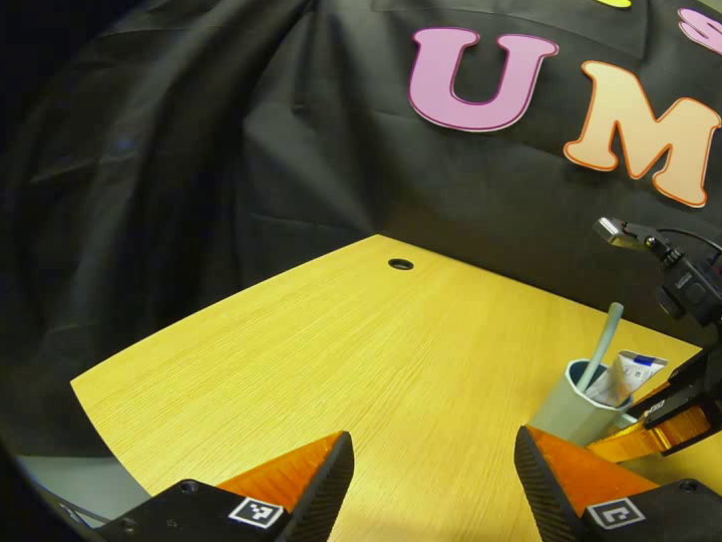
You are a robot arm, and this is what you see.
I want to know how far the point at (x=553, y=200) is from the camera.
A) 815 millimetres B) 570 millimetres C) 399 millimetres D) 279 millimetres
B
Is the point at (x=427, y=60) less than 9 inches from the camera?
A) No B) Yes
A
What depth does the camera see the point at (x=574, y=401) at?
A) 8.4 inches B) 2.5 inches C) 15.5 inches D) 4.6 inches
A
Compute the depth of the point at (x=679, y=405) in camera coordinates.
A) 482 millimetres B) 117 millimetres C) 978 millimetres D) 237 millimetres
B
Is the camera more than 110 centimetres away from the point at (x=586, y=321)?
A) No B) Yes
A
